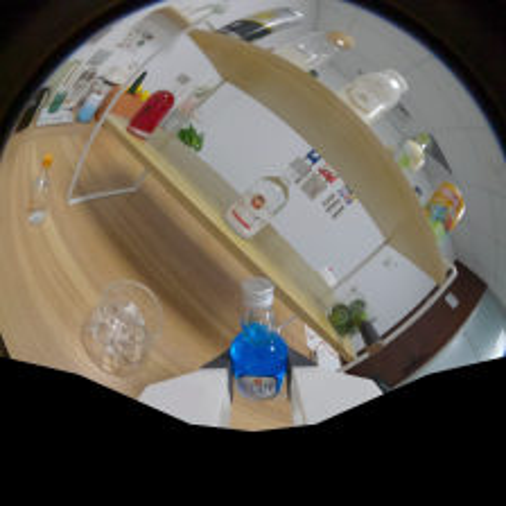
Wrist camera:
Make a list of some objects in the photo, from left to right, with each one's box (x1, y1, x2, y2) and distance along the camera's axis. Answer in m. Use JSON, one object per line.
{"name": "glass with ice cubes", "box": [81, 280, 163, 375], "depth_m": 0.123}
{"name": "wooden shelf", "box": [104, 115, 355, 361], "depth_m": 0.205}
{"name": "red bottle", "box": [127, 90, 176, 140], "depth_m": 0.158}
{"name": "wooden shelf", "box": [190, 29, 445, 285], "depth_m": 0.168}
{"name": "clear glass bottle", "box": [224, 167, 298, 239], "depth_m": 0.179}

